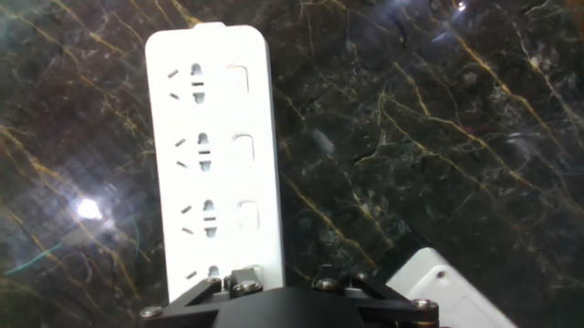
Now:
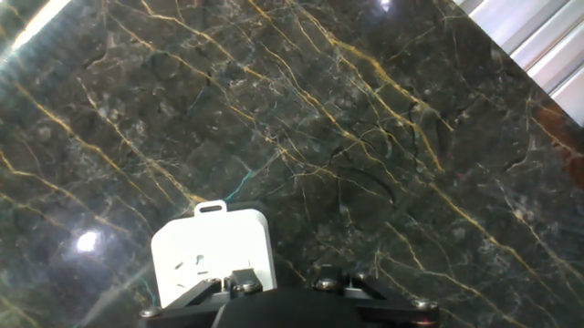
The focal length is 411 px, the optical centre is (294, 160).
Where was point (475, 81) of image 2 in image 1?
out of view
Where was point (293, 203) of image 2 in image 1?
[297, 34]
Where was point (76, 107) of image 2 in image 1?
out of view
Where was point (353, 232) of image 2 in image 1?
[358, 70]
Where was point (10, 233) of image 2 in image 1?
[0, 46]
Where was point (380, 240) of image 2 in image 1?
[386, 80]
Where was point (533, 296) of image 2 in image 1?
[543, 152]
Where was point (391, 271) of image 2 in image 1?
[394, 115]
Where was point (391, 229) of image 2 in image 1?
[398, 69]
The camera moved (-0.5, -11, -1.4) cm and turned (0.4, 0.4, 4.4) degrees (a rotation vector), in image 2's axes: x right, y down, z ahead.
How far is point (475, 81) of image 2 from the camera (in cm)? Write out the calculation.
Match in image 1: out of view, so can't triangulate
Estimated depth ≈ 27.5 cm
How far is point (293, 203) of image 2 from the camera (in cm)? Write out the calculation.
Match in image 1: (297, 34)
Lens distortion: small
Corrected for the turn = (297, 34) rotated by (-0.4, -0.4, -4.4) degrees = (285, 37)
Disparity in y = 37 − 203 = -166 px
Pixels from centre = 37 − 160 = -123 px
Depth = (focal length × move down − pixels from centre × move ahead) ÷ disparity = (411 × (-11) − (-123) × (-1.4)) ÷ (-166) = (-4521 − 172.2) ÷ (-166) = -4693.2 ÷ (-166) = 28.3 cm
